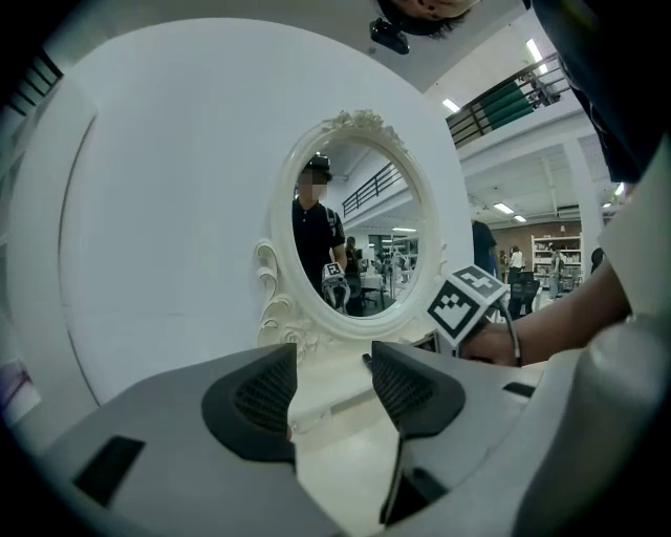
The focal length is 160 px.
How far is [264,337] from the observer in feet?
1.126

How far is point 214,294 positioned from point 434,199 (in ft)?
2.492

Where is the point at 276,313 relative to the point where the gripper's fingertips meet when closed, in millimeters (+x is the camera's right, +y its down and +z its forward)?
(-153, 57, 249)

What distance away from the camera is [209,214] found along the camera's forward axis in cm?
31.7

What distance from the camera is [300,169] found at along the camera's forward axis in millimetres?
360

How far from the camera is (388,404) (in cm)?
7.2

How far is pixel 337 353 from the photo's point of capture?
41.8 centimetres

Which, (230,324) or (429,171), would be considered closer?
(230,324)

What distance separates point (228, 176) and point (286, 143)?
0.593ft

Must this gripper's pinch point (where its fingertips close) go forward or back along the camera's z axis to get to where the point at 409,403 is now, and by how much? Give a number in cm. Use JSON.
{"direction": "back", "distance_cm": 5.2}

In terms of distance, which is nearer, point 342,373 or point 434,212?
point 342,373

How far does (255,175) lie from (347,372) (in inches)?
21.79

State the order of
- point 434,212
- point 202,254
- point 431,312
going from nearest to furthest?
point 431,312, point 202,254, point 434,212

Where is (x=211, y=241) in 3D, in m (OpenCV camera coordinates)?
(-0.304, -0.062, 0.323)

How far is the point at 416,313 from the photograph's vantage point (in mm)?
506

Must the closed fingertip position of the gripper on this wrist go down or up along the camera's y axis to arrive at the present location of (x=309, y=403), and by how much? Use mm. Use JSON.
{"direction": "down", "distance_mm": 226}

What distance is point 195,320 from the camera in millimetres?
318

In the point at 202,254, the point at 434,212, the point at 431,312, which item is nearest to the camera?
the point at 431,312

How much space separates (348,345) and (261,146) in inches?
23.95

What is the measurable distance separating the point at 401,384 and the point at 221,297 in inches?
16.31

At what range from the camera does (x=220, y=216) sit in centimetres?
32.5

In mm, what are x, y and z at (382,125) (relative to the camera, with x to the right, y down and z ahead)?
(153, -476, 412)

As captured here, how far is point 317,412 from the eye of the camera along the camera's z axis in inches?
10.71

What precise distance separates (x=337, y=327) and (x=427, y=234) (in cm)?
45.7

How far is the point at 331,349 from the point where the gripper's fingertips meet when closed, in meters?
0.350

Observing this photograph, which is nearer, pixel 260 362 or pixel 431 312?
pixel 260 362

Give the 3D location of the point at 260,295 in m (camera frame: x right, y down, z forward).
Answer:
(-0.181, 0.067, 0.353)
